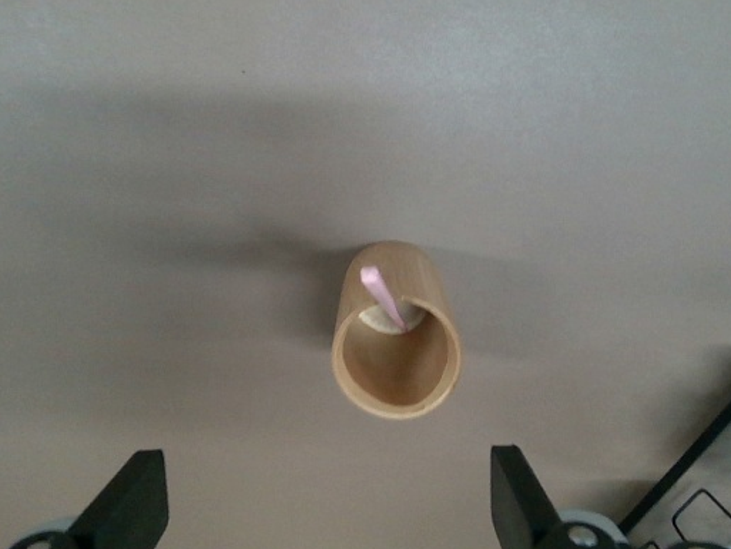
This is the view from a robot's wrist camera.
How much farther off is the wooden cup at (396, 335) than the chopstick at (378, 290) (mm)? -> 117 millimetres
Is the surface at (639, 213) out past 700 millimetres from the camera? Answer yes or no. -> no
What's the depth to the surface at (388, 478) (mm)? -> 518 millimetres
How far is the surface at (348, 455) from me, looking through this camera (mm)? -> 510 millimetres
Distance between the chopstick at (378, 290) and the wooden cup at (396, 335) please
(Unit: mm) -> 125 millimetres
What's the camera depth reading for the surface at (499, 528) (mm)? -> 140 millimetres
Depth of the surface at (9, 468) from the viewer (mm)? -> 526 millimetres
